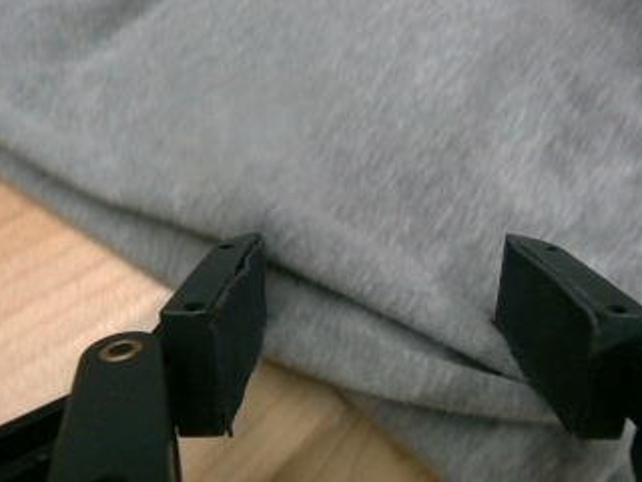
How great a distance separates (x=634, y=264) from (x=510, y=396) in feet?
0.15

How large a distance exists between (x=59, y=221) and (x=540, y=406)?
12.8 cm

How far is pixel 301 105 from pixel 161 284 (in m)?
0.07

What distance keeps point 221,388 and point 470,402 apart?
5.1 cm

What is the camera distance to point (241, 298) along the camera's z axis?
80 mm

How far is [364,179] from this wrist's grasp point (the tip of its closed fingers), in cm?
2.4

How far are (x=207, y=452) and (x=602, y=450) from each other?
0.268ft

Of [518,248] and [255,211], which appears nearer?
[518,248]

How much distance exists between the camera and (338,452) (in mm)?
101

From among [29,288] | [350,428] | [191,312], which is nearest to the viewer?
[191,312]

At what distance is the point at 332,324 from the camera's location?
0.10 metres

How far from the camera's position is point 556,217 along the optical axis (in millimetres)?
108

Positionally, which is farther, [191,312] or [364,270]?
[364,270]

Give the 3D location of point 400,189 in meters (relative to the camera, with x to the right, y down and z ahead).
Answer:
(0.021, -0.013, 0.113)

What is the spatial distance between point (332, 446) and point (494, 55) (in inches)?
5.30

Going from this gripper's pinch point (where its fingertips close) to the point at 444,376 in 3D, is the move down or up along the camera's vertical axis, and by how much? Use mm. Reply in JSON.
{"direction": "down", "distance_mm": 21}

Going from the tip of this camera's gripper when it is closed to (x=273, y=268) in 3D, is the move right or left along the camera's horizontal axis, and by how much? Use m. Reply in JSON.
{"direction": "left", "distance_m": 0.025}

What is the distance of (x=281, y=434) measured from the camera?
0.341 ft

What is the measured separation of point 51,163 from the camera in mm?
126

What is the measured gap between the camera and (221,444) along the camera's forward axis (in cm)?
10.2

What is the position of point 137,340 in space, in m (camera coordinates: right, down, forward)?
(-0.028, 0.015, 0.068)

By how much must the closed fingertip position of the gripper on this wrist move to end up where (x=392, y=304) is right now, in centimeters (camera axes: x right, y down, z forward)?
(0.1, 0.6, -1.8)

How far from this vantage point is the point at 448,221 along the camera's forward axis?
10.6 cm

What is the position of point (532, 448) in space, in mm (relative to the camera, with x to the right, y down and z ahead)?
(40, 40, 81)

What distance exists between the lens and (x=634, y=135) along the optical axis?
0.13 metres

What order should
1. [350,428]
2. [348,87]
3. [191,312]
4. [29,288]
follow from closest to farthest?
[191,312], [350,428], [29,288], [348,87]

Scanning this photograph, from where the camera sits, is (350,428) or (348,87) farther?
(348,87)
